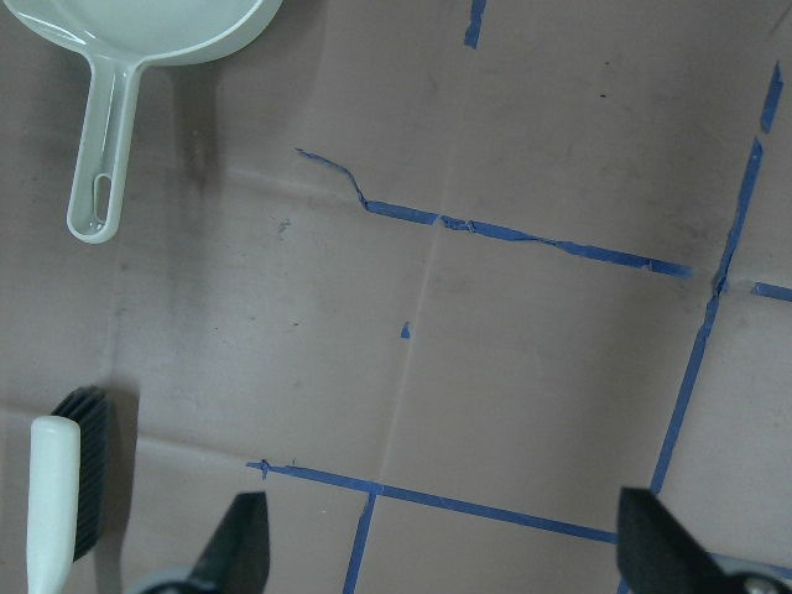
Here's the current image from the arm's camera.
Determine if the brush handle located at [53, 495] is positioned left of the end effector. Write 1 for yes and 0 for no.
1
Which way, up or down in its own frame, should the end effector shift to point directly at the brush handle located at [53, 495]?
down
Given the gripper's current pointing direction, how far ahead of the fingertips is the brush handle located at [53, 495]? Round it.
11 inches
